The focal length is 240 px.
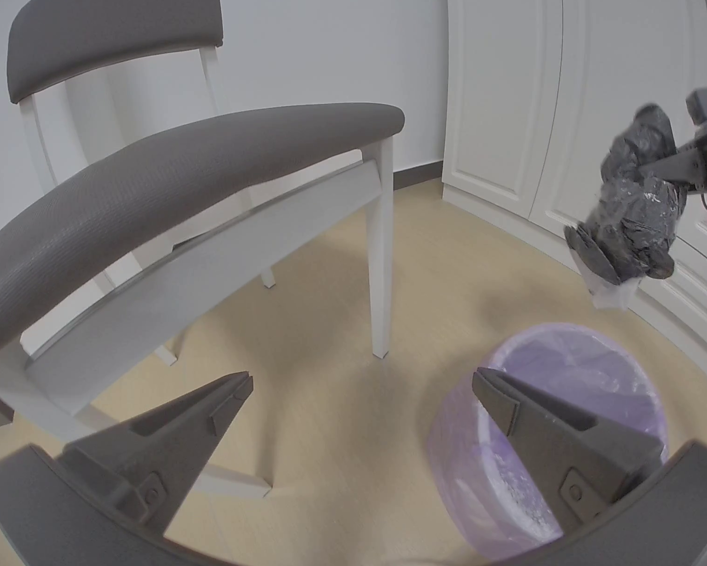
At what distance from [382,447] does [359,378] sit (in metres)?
0.135

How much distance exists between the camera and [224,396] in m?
0.078

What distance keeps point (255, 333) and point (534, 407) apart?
575mm

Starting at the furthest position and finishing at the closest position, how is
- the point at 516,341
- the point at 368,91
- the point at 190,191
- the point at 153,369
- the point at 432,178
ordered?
the point at 432,178 > the point at 368,91 > the point at 153,369 > the point at 516,341 > the point at 190,191

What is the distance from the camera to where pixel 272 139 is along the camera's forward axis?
10.7 centimetres

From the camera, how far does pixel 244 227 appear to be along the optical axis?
13.9cm

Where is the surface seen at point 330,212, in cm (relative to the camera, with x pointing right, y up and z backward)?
(-1.9, 5.9, -19.6)

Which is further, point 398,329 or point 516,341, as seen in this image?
point 398,329

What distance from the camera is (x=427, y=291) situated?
0.607 metres

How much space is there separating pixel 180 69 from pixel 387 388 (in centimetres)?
94.9

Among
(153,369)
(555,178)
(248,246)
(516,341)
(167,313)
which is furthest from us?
(555,178)

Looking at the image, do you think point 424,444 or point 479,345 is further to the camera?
point 479,345

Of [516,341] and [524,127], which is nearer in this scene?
[516,341]

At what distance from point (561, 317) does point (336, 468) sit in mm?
609

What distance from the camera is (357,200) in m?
0.221

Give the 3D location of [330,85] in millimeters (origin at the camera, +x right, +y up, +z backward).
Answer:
(-81, 661, -653)

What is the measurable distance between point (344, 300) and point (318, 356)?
164 mm

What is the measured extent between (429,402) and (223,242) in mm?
424

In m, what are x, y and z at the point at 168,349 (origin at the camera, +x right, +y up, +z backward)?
(-0.427, -0.163, -0.471)

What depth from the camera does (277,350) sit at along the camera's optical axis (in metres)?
0.511

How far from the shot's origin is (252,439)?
376 mm

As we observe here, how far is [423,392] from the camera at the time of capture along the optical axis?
16.63 inches

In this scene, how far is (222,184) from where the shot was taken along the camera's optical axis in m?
0.092
